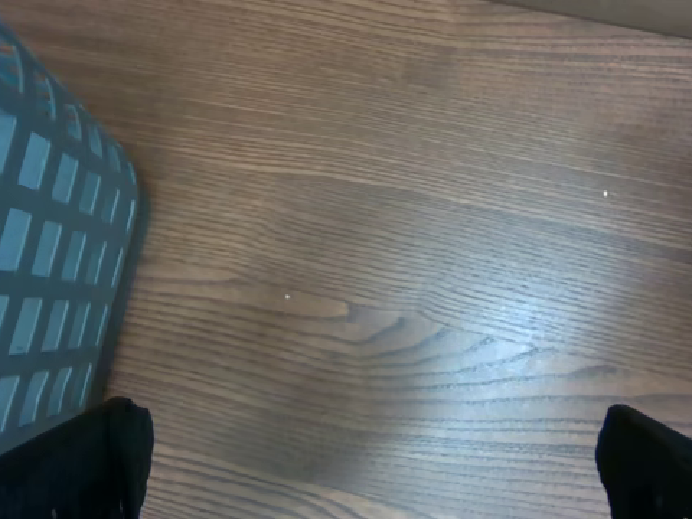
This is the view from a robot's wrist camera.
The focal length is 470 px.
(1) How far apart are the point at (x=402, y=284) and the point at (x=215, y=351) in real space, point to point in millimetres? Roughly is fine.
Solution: ~139 mm.
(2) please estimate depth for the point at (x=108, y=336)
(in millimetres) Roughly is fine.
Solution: ~312 mm.
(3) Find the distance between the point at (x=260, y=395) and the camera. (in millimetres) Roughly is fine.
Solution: ~325 mm.
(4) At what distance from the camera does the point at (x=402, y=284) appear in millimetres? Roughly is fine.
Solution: ~330 mm.
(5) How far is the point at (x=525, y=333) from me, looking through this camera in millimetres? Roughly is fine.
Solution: ~318 mm.
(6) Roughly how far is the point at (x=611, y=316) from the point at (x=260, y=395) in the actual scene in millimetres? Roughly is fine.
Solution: ~250 mm.
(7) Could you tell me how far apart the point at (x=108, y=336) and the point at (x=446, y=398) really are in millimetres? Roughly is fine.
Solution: ~227 mm.
